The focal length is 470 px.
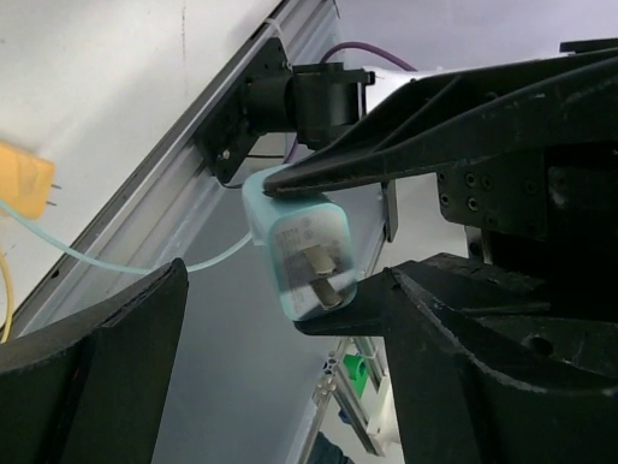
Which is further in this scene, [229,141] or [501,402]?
[229,141]

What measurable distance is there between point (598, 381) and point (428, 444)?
40 mm

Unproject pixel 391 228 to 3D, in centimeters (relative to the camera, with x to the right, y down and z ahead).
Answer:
(18.2, -0.7, 104.5)

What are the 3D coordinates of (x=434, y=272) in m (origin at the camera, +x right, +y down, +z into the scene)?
(0.047, 0.015, 0.177)

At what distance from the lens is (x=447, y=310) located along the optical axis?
0.11m

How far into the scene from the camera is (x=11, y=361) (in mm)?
72

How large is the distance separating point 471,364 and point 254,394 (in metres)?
0.58

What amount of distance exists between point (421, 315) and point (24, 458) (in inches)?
2.95

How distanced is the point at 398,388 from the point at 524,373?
0.06 m

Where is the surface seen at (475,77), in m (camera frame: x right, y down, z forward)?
(0.055, -0.051, 0.155)

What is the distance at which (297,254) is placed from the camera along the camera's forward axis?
5.87 inches

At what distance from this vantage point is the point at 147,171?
16.60 inches

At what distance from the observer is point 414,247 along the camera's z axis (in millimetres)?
1208

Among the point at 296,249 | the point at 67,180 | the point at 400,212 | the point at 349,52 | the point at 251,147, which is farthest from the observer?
the point at 400,212

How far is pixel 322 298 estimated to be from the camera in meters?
0.15

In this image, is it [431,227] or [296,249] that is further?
[431,227]

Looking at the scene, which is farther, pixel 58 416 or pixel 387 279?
pixel 387 279

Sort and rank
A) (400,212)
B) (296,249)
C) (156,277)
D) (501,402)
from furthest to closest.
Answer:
(400,212) → (296,249) → (156,277) → (501,402)

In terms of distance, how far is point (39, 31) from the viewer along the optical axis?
320 millimetres

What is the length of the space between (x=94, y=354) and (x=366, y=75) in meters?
0.40

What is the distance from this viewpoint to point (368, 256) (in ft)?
3.18

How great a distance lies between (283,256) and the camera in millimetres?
148

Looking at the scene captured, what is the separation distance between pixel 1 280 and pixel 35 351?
0.952ft
